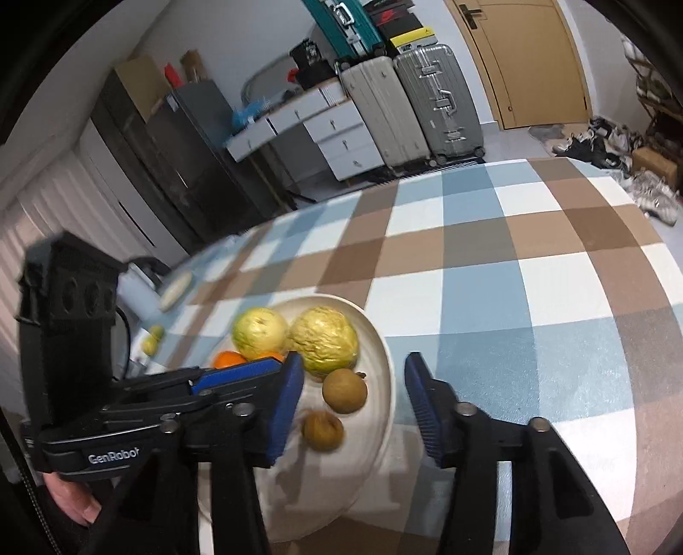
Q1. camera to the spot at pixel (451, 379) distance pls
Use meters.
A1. 0.146 meters.

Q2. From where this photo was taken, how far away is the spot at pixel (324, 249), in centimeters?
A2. 32.6 centimeters.

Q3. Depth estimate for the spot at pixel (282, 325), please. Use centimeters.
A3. 20.8 centimeters.

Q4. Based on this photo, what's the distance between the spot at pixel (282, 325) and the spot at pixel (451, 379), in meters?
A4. 0.136 meters.

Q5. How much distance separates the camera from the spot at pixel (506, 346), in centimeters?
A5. 14.2 centimeters.

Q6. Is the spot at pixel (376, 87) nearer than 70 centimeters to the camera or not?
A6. No.

